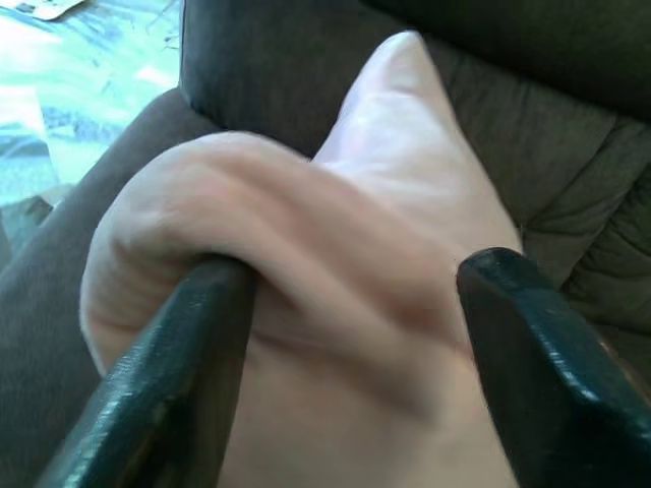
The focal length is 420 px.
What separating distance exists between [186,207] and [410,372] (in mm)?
68

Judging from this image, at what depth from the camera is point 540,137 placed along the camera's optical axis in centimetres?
56.8

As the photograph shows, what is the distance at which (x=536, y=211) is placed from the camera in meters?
0.621

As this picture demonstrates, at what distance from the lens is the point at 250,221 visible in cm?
8.6

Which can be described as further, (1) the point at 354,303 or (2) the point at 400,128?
(2) the point at 400,128

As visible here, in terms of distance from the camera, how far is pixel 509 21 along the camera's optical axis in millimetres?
484

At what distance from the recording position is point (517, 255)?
0.305 ft

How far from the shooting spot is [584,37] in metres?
0.498

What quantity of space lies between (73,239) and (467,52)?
480 millimetres

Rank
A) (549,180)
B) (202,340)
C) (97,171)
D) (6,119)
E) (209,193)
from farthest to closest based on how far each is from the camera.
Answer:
(6,119) → (549,180) → (97,171) → (209,193) → (202,340)

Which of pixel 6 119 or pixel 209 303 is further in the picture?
pixel 6 119

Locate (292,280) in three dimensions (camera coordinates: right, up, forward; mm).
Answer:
(-8, -8, 88)

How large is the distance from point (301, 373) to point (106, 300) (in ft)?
0.164

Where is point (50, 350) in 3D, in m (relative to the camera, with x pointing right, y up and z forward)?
(-0.180, -0.068, 0.266)

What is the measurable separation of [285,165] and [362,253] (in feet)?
0.092

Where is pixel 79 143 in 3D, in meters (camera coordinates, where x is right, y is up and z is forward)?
(-0.749, 0.301, 1.234)

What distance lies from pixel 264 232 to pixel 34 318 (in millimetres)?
275

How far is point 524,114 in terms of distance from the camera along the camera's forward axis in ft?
1.812

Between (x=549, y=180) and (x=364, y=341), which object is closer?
(x=364, y=341)

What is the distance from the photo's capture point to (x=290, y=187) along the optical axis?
96 mm

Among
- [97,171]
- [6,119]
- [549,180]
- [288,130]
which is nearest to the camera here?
[97,171]

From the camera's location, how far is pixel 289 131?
0.502m

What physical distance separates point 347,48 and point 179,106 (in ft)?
0.734
